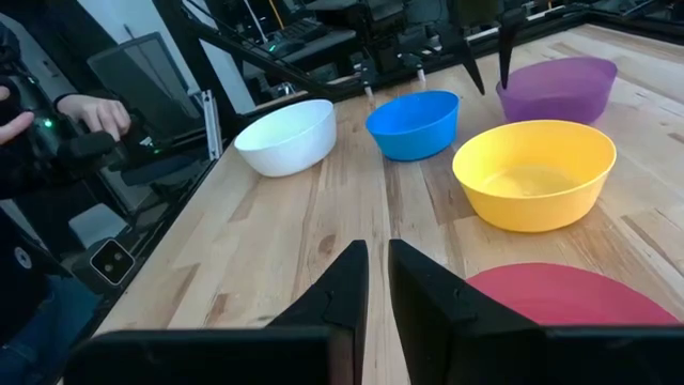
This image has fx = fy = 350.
Is the camera more than 670 millimetres away from the spot at (x=330, y=143)? Write 1 for yes and 0 for no.
0
Depth of the spot at (x=222, y=50) from the viewer? (in millimetres)
755 millimetres.
Between the spot at (x=544, y=30) and the spot at (x=286, y=149), which is further from where the shot was taken?
The spot at (x=544, y=30).
